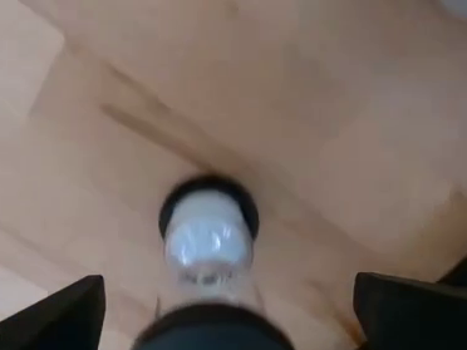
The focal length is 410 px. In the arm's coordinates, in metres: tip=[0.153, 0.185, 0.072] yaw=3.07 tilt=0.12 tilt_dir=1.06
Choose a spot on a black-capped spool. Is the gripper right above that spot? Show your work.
Black-capped spool: at (210, 301)
Going straight down, the gripper lands at: (235, 292)
Error right in the image ≈ -0.006 m
Error up in the image ≈ 0.001 m
Image right, in the arm's axes = (cos(yaw), sin(yaw)) = (cos(3.07), sin(3.07)) = (-0.997, 0.072)
Image up, in the arm's axes = (-sin(yaw), cos(yaw)) = (-0.072, -0.997)
Move = error right * image right + error up * image up = -0.006 * (-0.997, 0.072) + 0.001 * (-0.072, -0.997) = (0.006, -0.001) m
Goal = tip + move = (0.153, 0.185) + (0.006, -0.001) = (0.159, 0.184) m
Distance to move = sqrt(0.006^2 + (-0.001)^2) = 0.006 m
Lined up (within 0.02 m)? 0.006 < 0.02, so yes
